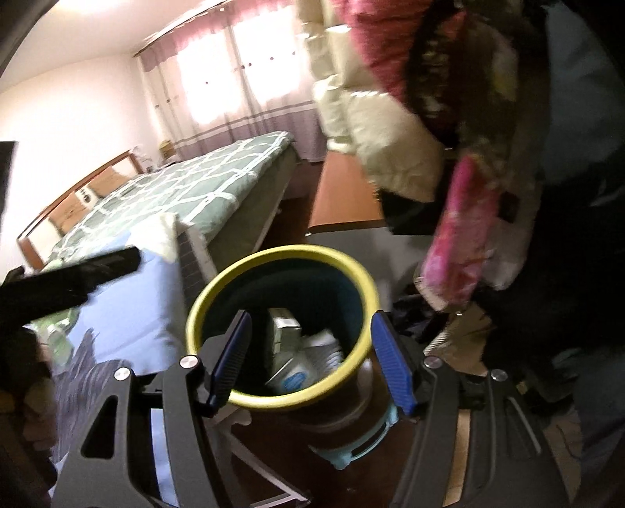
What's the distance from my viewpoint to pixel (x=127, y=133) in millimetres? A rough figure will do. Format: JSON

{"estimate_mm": 2200}

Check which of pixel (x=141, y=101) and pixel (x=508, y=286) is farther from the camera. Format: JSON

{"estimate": "pixel (x=141, y=101)"}

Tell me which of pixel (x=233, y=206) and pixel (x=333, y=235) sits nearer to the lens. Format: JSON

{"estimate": "pixel (x=333, y=235)"}

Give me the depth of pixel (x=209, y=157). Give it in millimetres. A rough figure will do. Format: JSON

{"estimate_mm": 1901}

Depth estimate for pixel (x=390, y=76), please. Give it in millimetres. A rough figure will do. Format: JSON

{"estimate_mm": 139}

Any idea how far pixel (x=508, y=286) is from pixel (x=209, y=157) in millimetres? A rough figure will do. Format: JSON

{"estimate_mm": 2249}

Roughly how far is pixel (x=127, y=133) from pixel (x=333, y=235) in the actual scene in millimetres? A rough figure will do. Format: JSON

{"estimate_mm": 3362}

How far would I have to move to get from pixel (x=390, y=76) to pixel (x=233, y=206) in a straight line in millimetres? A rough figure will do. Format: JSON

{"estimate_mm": 942}

